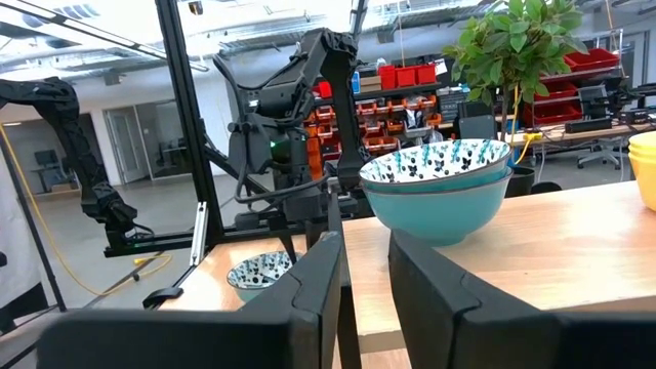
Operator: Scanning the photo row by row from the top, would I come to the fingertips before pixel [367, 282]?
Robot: Yes
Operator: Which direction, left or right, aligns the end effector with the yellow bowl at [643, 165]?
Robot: Right
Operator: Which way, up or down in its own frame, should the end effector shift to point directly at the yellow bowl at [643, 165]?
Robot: Down
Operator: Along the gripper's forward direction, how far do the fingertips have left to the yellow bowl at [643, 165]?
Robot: 16.1 centimeters
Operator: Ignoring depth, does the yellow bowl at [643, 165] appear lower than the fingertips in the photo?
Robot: No
